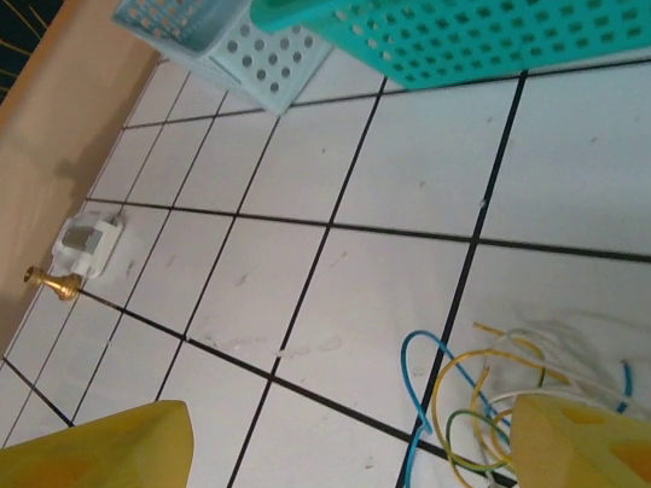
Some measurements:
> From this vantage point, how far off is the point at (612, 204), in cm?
20.3 cm
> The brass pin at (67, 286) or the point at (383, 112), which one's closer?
the point at (383, 112)
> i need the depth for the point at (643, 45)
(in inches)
8.5 in
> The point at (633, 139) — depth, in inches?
8.2 in
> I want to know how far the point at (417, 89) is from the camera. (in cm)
30.6 cm
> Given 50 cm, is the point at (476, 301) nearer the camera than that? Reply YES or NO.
YES
